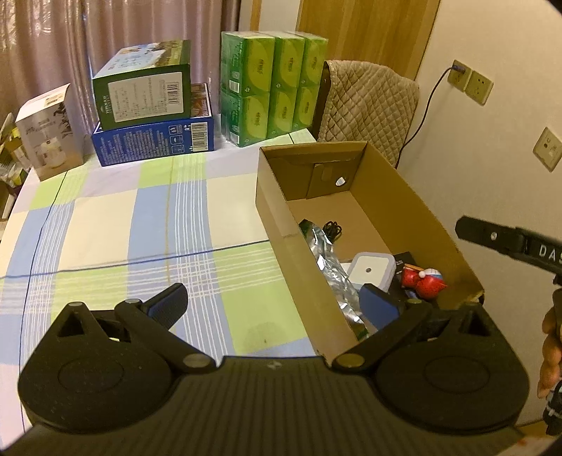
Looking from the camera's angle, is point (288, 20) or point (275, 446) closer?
point (275, 446)

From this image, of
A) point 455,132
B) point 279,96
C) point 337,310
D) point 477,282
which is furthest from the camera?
point 455,132

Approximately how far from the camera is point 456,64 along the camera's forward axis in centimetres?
58.3

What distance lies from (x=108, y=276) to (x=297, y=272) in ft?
0.97

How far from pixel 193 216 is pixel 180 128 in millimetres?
204

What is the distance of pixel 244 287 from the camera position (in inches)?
15.06

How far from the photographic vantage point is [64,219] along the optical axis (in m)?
0.40

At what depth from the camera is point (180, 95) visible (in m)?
0.46

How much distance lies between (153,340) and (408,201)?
416 mm

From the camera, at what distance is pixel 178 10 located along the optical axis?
0.95 m

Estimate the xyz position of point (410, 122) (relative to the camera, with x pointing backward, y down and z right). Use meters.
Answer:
(-0.849, -0.381, 0.514)

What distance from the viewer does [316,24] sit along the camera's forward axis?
0.56m

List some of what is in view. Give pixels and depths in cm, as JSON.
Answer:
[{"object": "checked tablecloth", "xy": [148, 225], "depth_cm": 43.0}, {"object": "blue carton", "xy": [155, 142], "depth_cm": 51.5}]

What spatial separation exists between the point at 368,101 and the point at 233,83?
0.47 metres

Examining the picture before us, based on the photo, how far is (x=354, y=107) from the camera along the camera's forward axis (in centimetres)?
74.3

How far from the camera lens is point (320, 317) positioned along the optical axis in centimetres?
28.3

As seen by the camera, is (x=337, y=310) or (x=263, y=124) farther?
(x=263, y=124)

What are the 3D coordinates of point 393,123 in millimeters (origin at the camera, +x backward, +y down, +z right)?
(-828, -359, 426)
